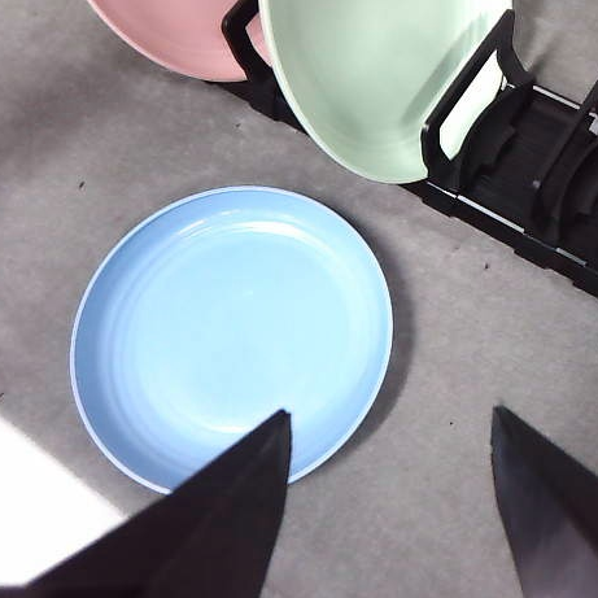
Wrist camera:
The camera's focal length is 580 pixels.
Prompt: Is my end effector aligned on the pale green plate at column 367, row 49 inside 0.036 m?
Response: no

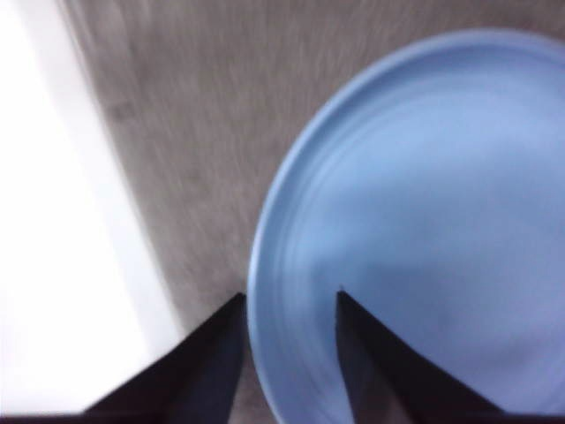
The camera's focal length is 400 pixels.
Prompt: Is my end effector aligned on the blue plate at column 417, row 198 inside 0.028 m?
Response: no

